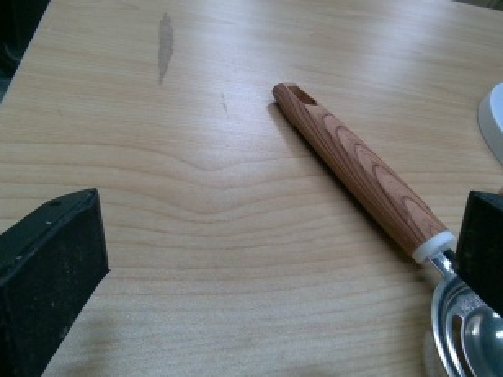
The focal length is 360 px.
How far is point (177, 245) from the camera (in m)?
0.131
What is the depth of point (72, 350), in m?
0.101
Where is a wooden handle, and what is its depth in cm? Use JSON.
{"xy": [396, 208], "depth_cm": 14.6}
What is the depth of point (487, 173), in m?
0.211
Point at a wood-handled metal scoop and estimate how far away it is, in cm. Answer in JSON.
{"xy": [462, 315], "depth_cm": 12.4}
